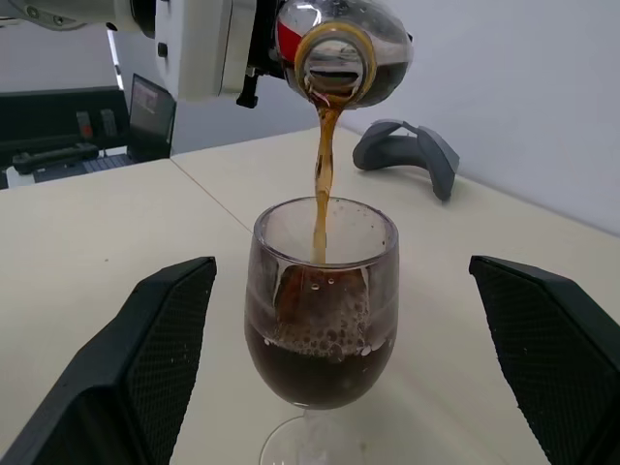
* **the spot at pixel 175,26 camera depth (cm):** 12
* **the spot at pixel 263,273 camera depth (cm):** 15
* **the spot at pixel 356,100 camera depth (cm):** 13
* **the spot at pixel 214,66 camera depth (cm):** 13
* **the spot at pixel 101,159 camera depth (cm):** 98
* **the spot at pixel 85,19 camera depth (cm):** 18
